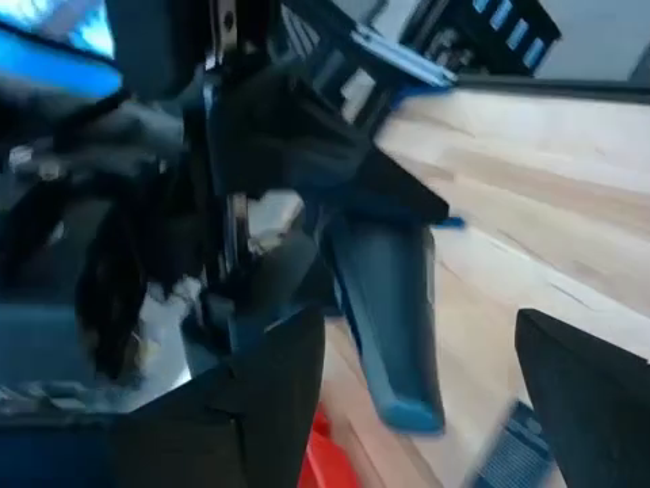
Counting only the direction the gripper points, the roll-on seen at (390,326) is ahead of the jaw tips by 2.1 cm.
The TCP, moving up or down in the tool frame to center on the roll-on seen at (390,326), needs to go 1.2 cm down.
